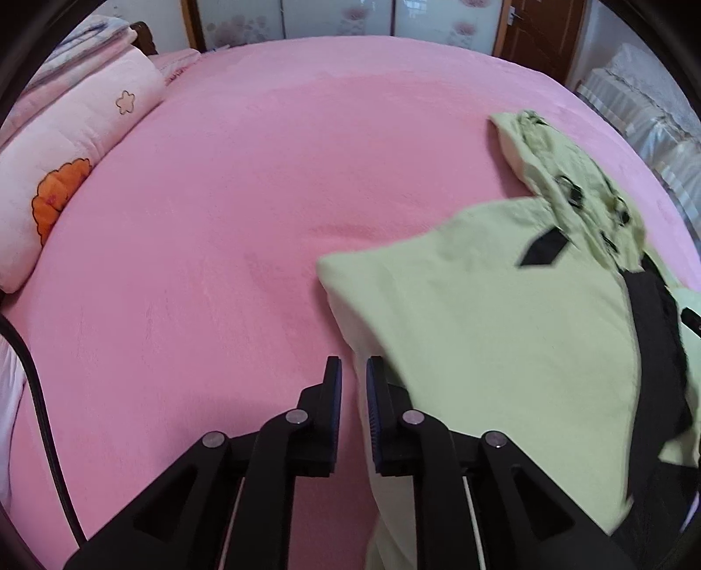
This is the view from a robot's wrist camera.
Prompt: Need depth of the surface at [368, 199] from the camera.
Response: Maybe 21.0 centimetres.

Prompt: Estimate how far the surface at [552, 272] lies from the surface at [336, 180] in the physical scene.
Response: I'd say 19.7 centimetres.

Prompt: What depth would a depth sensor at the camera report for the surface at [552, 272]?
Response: Maybe 16.5 centimetres.

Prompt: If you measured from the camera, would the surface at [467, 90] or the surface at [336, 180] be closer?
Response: The surface at [336, 180] is closer to the camera.

